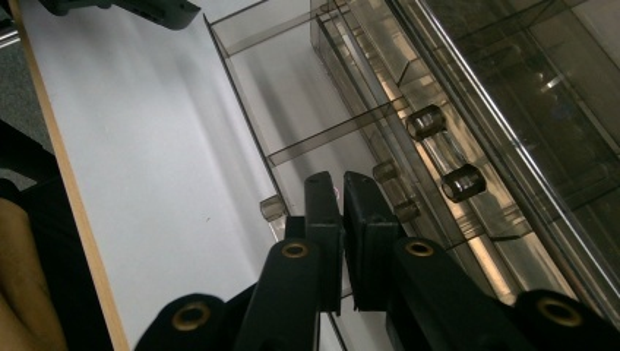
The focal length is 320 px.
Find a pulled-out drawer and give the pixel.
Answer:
(293,149)

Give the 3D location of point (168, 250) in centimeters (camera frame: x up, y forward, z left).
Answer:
(-4.5, 19.2, 8.5)

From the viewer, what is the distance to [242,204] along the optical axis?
19.7cm

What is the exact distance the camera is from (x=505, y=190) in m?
0.097

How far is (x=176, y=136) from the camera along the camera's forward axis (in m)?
0.208

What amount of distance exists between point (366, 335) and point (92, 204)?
0.186m

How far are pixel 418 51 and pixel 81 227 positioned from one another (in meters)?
0.218

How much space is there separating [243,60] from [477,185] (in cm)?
17.3

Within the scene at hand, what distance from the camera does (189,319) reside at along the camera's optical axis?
0.055 metres

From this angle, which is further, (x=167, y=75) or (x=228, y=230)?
(x=167, y=75)

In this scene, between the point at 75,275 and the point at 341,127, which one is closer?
the point at 341,127

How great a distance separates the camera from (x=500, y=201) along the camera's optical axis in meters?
0.102

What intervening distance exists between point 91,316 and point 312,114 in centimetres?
22.3

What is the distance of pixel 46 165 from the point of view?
1.449ft

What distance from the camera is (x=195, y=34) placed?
8.83 inches

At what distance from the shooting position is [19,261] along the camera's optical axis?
0.791 feet

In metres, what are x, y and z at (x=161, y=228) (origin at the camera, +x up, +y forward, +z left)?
(-0.032, 0.195, 0.091)

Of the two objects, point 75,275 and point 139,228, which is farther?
point 75,275
